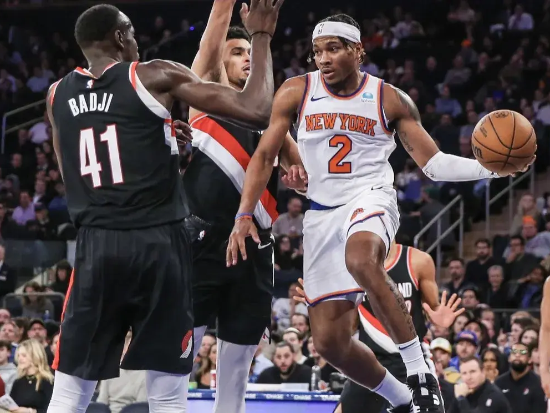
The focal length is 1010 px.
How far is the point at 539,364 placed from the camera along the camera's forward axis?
1019 cm

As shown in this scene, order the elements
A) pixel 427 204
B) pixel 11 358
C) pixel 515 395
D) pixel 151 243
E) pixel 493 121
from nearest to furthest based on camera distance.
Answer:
pixel 151 243, pixel 493 121, pixel 515 395, pixel 11 358, pixel 427 204

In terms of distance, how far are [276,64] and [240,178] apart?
56.6 ft

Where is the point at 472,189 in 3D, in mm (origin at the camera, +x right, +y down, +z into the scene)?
(3441, -294, 17487)

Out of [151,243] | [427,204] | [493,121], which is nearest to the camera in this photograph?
[151,243]

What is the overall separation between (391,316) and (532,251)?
980 cm

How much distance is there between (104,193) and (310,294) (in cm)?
200

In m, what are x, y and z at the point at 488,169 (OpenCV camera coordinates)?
(1.28, -0.22, 6.01)

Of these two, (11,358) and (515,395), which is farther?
(11,358)

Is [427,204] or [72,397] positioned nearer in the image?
[72,397]

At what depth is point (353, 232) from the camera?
238 inches

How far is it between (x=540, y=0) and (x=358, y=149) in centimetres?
1692

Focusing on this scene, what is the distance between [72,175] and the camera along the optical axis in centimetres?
496

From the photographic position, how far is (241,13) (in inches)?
220

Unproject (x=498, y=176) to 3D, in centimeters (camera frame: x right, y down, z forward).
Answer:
(136, -18, 610)

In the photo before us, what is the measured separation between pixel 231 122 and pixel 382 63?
17.5m

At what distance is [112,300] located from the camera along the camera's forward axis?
482 cm

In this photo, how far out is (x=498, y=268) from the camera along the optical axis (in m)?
14.6

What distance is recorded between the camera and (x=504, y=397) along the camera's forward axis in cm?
980

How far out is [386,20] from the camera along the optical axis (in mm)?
23150

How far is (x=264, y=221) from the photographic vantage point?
6167 millimetres

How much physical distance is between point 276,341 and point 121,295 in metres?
8.44
